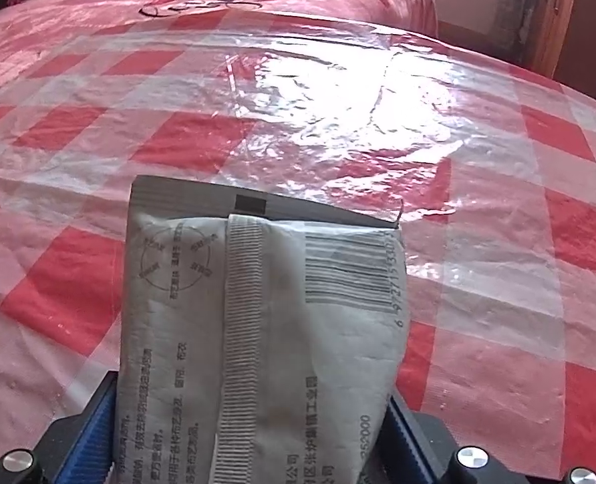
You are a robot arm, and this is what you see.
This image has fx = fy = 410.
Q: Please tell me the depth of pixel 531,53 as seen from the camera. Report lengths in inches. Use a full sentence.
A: The distance between the lens and pixel 531,53 is 61.5 in.
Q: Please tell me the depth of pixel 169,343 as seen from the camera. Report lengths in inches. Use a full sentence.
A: The distance between the lens and pixel 169,343 is 3.7 in.
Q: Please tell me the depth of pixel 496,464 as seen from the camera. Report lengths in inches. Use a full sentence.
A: The distance between the lens and pixel 496,464 is 2.6 in.
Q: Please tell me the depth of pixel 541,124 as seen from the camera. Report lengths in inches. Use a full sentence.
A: The distance between the lens and pixel 541,124 is 10.1 in.
